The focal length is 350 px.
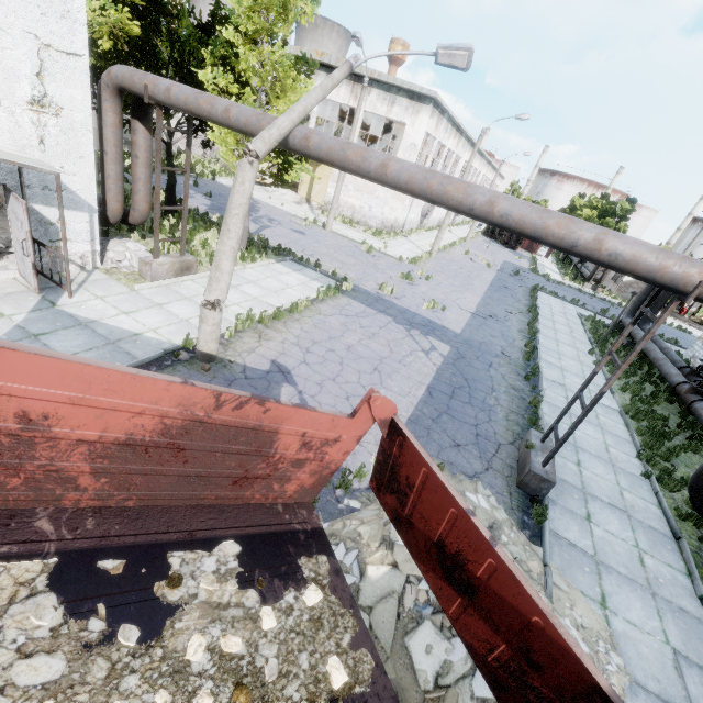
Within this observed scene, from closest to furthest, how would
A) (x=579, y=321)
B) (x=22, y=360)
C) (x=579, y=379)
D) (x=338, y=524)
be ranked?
(x=22, y=360), (x=338, y=524), (x=579, y=379), (x=579, y=321)

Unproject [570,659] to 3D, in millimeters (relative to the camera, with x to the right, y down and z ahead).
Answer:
(1538, 2162, 2467)

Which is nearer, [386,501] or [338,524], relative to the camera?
[386,501]

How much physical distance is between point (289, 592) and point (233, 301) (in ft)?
31.9

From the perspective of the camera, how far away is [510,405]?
1104 centimetres

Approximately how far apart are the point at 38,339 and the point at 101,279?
3.45m

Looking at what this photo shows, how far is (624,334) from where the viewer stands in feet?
23.6

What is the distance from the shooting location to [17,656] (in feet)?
6.49

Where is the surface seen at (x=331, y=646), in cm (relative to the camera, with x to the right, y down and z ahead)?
(-18, 256, 305)

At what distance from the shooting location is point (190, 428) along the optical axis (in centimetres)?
290

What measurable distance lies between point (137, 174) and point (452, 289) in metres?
16.3

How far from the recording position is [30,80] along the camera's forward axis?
773 cm

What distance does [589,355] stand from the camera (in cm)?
1794

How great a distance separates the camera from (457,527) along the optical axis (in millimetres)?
3344

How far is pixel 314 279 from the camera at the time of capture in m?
15.6

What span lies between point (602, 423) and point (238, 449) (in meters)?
12.9

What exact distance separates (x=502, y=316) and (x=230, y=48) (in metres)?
16.7

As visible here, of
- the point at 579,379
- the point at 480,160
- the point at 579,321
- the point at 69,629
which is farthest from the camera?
the point at 480,160

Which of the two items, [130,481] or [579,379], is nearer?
[130,481]

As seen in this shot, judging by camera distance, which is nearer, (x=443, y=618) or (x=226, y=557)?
(x=226, y=557)

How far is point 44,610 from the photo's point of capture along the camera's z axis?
85.3 inches

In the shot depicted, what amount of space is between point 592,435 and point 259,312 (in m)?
11.2

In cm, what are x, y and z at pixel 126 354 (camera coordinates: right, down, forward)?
(-504, 6, 789)
